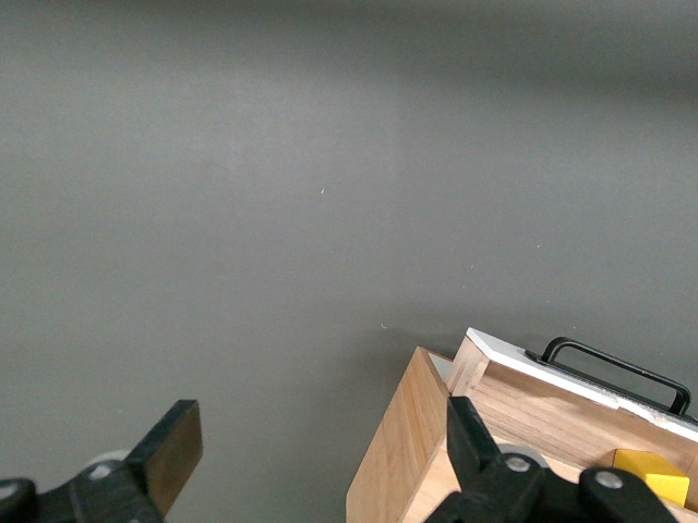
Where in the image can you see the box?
(x=404, y=459)
